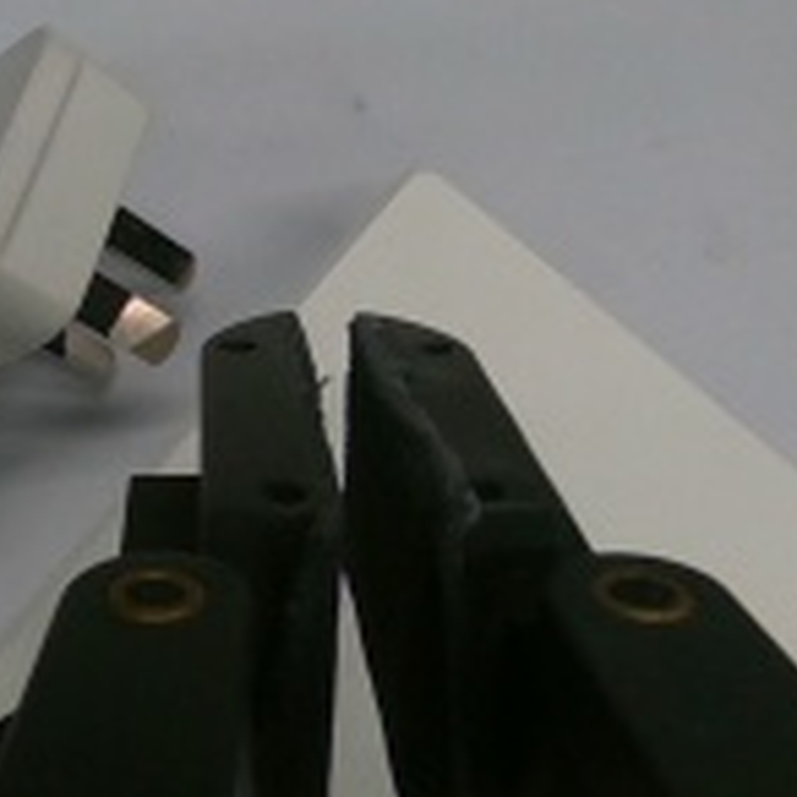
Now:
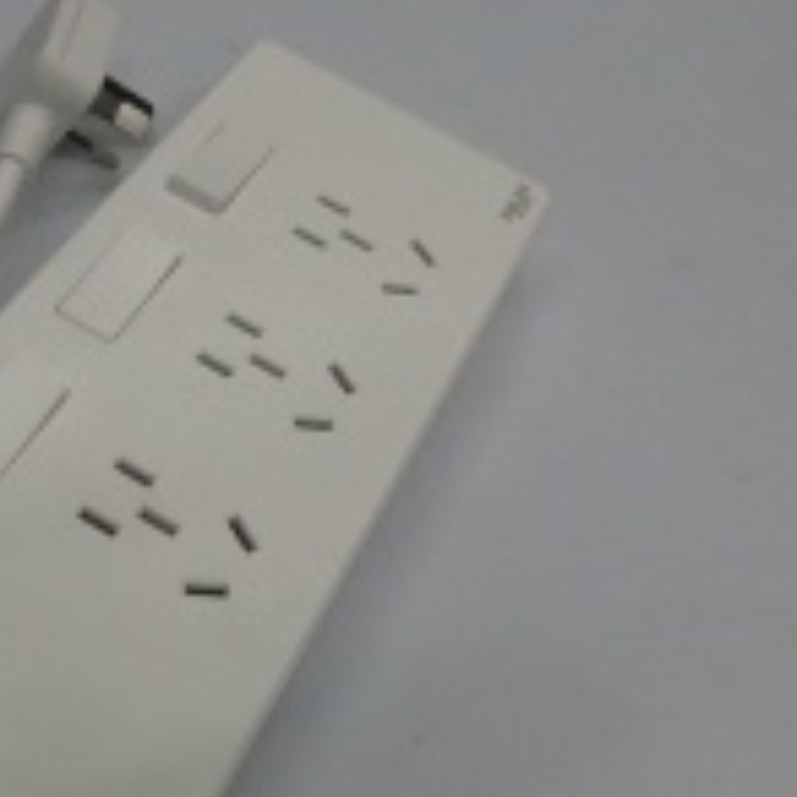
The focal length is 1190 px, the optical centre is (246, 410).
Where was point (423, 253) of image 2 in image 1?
hidden
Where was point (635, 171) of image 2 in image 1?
out of view
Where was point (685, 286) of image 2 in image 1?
out of view
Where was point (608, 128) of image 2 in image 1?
out of view
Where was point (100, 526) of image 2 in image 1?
out of view
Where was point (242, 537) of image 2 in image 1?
out of view
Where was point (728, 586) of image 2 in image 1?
out of view
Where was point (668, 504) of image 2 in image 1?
out of view
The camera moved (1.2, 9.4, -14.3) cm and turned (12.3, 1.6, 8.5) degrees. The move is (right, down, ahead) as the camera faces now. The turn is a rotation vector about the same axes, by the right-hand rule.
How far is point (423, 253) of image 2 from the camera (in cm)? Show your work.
In image 1: hidden, so can't triangulate
Depth by eye: about 27.1 cm
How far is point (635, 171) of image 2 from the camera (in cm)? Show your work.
In image 1: out of view, so can't triangulate
Depth by eye: about 33.9 cm
